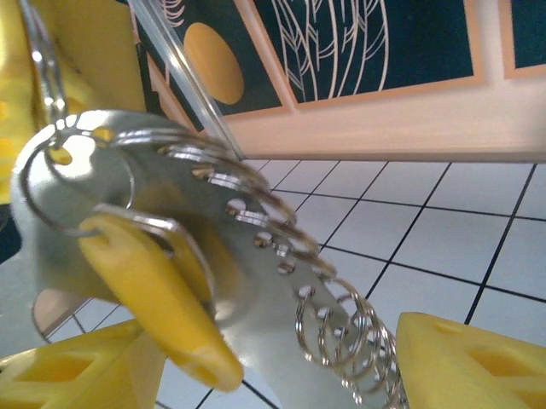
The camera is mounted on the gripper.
Which one's further back, the spot at (317, 148) or the spot at (363, 90)?
Answer:
It's the spot at (317, 148).
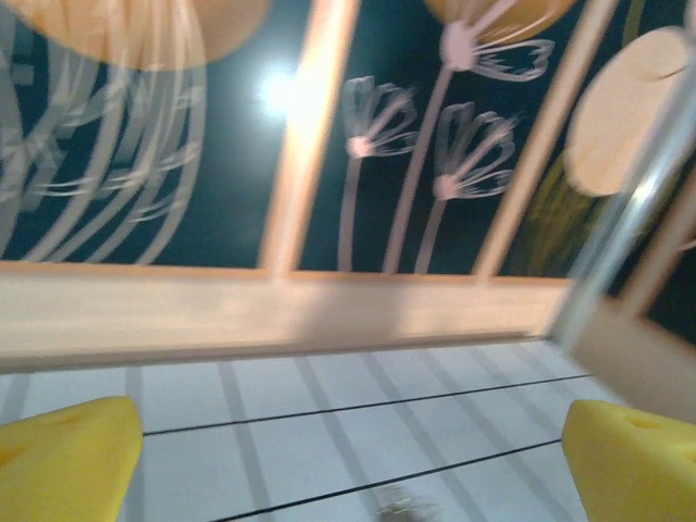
Which one's further back, the spot at (468, 87) or the spot at (658, 109)?
Answer:
It's the spot at (658, 109).
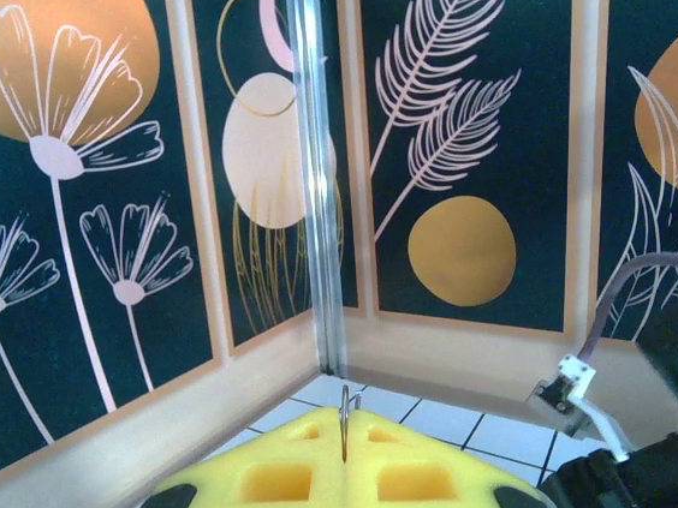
Which one's further back, the spot at (422, 205) or the spot at (105, 486)?
Answer:
It's the spot at (422, 205).
